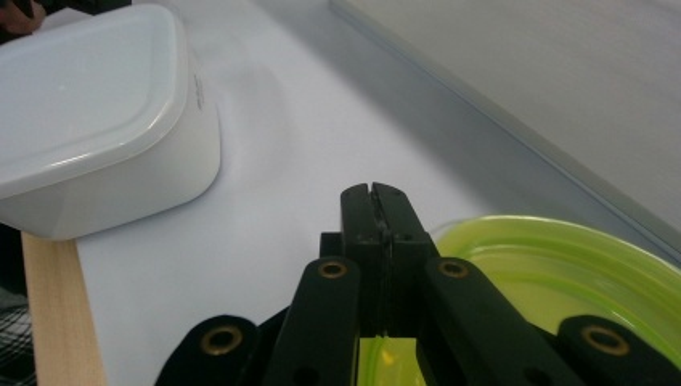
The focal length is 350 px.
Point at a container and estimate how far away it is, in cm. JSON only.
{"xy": [97, 103], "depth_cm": 16.4}
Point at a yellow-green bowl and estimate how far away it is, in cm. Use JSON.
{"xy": [562, 272], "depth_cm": 14.2}
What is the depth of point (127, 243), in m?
0.196
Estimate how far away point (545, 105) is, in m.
0.185
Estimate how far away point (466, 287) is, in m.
0.066
